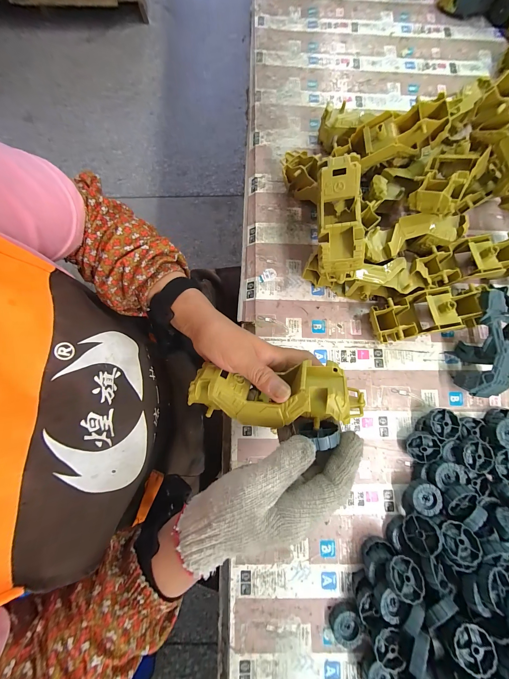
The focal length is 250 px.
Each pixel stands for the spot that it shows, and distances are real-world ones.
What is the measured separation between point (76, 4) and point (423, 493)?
283.1cm

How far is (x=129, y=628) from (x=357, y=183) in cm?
51.9

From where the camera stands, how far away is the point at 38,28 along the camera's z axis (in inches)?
62.86

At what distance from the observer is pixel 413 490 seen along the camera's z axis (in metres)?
0.319

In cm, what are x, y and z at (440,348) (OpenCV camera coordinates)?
(27.2, 1.3, 36.9)

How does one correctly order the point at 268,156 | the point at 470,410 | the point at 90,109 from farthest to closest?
the point at 90,109 → the point at 268,156 → the point at 470,410

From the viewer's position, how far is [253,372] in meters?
0.247

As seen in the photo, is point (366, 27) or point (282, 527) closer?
point (282, 527)

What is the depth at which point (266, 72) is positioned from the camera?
48.7cm

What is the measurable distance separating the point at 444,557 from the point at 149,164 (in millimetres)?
1740

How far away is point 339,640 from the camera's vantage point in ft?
0.988

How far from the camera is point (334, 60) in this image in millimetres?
500

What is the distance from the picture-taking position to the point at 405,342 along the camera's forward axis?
1.221 feet

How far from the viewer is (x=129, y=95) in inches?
57.22

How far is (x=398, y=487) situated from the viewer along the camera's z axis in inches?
13.47

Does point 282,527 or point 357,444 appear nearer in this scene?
point 282,527

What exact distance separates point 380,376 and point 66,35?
270.5 cm

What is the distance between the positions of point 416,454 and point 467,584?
0.438 feet

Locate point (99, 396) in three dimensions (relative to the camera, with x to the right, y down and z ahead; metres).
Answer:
(-0.159, 0.059, 0.258)

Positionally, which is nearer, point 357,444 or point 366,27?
point 357,444

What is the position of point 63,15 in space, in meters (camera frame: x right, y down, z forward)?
(-1.190, -2.018, 1.567)

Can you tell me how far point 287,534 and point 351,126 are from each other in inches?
21.39

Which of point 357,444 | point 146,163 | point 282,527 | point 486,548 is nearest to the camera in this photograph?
point 282,527
